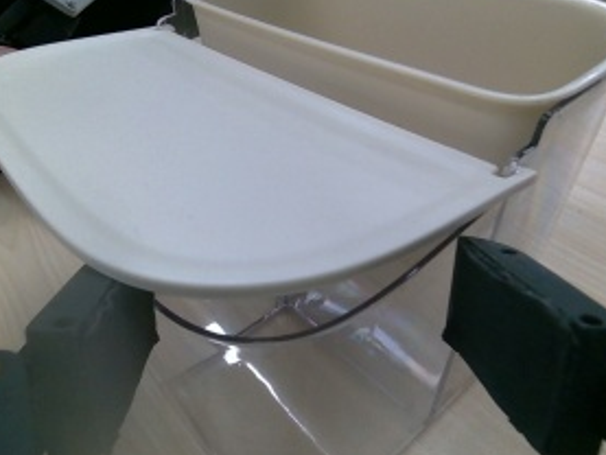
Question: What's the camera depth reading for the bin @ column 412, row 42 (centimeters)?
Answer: It's about 20.7 cm away.

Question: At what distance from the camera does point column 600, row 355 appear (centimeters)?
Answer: 7.1 cm, roughly.

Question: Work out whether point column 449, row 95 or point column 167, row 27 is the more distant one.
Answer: Point column 167, row 27 is more distant.

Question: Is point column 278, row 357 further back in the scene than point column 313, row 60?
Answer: Yes.

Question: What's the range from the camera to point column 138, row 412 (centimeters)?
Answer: That's 20.1 cm.

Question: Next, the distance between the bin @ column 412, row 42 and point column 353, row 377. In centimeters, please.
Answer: Just about 14.7 cm.

